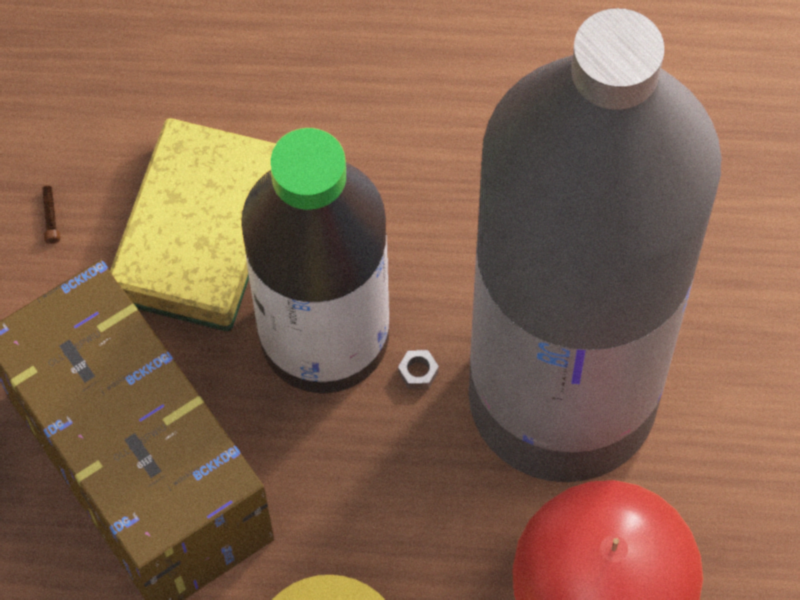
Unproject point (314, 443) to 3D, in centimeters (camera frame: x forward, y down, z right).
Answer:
(101.1, 6.6, -3.9)

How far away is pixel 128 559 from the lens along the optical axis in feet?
3.048

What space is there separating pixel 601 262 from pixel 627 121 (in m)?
0.061

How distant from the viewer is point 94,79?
1091mm

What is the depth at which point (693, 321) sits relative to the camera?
1.035m

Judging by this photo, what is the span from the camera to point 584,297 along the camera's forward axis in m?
0.817

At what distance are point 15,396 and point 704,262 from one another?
1.079ft

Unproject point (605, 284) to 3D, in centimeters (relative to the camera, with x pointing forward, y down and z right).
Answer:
(80.5, -0.6, 7.5)

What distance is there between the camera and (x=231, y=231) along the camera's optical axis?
1.029 m

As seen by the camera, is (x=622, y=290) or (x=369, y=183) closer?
(x=622, y=290)

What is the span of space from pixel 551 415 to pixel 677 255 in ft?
0.477

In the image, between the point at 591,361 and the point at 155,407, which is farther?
the point at 155,407

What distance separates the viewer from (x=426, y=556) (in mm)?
989

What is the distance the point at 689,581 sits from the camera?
921mm

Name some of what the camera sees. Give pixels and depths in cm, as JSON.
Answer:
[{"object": "bottle", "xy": [586, 250], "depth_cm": 78.7}, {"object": "bolt", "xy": [50, 216], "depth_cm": 105.3}]

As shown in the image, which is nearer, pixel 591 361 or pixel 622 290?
pixel 622 290

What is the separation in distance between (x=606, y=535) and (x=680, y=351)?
5.65 inches

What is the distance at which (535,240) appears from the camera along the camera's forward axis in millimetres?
793
